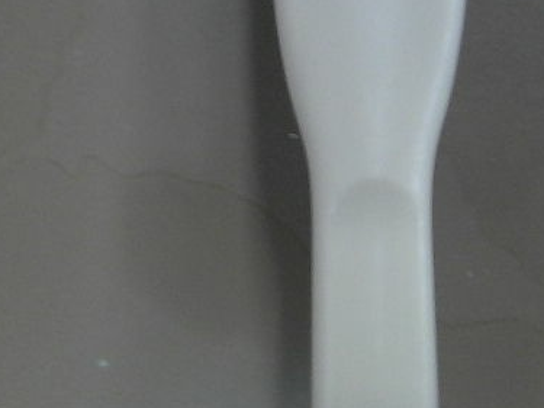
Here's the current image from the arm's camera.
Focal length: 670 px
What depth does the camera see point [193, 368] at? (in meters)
about 0.22 m
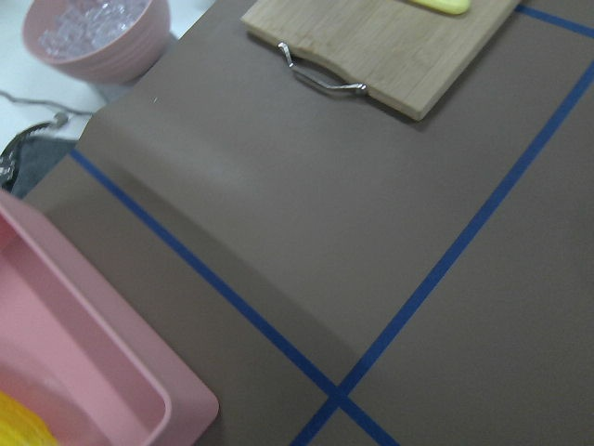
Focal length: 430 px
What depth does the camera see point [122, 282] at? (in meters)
about 0.41 m
